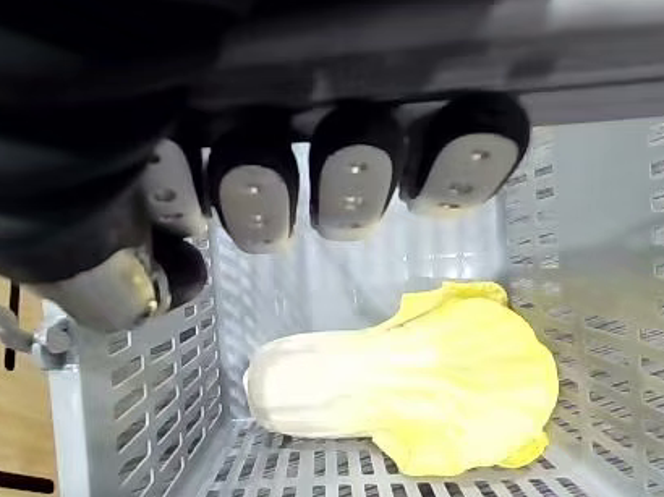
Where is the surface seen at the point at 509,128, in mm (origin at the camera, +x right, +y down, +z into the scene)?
(27, -19, 82)

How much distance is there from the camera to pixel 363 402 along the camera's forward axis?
32.7cm

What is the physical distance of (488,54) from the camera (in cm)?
7.2

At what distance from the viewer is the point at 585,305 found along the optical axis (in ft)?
0.950

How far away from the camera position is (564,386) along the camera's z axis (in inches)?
12.25

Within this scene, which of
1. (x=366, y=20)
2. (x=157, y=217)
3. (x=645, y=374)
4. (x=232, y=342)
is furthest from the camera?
(x=232, y=342)

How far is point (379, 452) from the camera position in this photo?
31.9 cm

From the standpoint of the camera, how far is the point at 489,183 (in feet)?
0.302

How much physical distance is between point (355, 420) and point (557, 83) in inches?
11.05

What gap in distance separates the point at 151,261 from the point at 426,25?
0.199 feet

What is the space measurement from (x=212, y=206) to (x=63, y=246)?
1.29 inches

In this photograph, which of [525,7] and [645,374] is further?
[645,374]

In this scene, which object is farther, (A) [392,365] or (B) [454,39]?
(A) [392,365]

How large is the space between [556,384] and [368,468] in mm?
121

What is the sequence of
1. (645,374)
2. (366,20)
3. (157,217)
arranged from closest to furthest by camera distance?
(366,20)
(157,217)
(645,374)

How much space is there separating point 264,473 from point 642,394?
0.205m

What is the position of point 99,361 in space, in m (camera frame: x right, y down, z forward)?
(-0.103, 0.051, 0.204)

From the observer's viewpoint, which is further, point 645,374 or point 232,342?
point 232,342

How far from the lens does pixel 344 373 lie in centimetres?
33.4

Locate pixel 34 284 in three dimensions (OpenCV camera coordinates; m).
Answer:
(-0.045, 0.005, 0.068)

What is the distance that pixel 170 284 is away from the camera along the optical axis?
0.099 meters

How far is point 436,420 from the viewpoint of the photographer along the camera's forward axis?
0.311 meters
